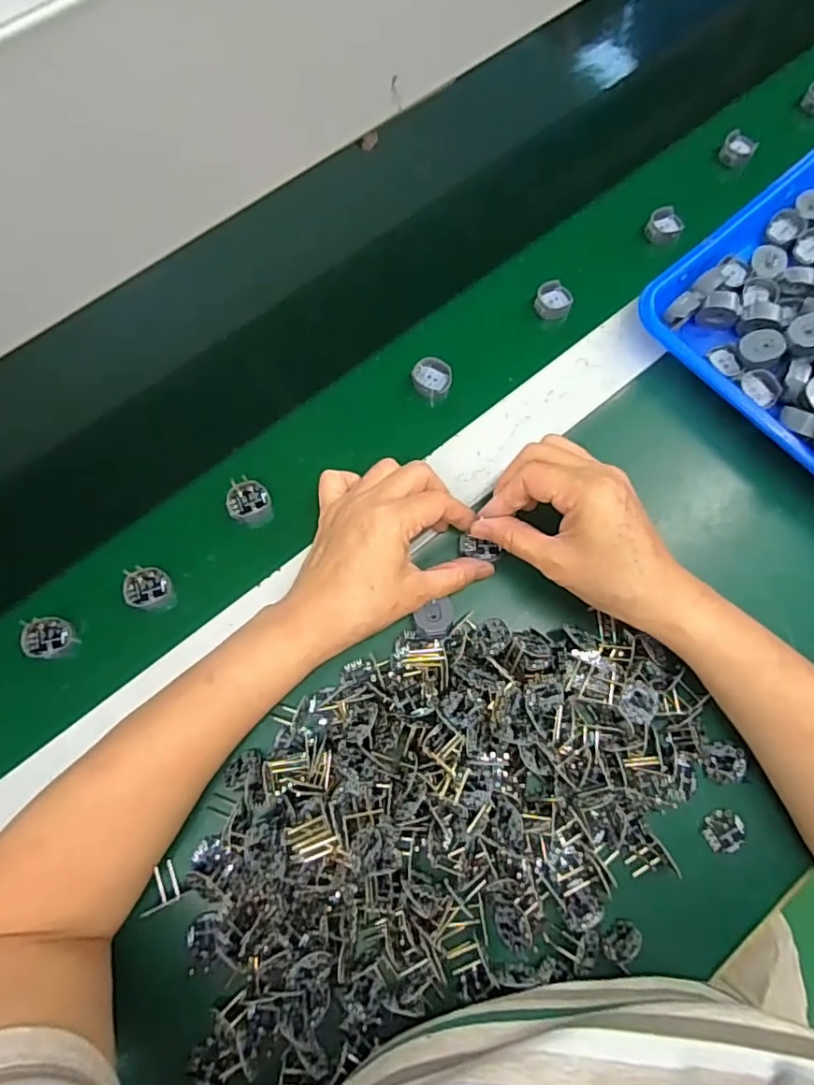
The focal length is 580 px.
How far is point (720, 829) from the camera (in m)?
0.342
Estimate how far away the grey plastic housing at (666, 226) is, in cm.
48.1
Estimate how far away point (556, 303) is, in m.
0.453
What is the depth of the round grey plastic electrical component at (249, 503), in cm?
41.3
